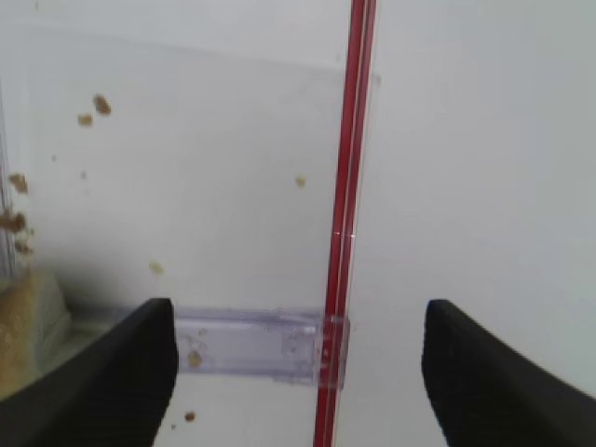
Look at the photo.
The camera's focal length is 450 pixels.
Is the camera more than 40cm away from the surface at (208,358)?
no
Is the camera more than 50cm away from the surface at (159,236)?
no
Is the camera more than 42cm away from the surface at (318,50)?
no
Is the camera more than 43cm away from the surface at (432,195)?
no
